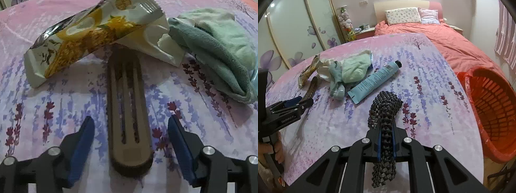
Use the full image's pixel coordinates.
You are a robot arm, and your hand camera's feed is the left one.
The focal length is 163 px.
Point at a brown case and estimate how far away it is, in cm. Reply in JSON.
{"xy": [129, 110], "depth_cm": 12.6}
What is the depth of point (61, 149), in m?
0.076
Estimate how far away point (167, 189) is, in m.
0.094
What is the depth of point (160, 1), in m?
0.267
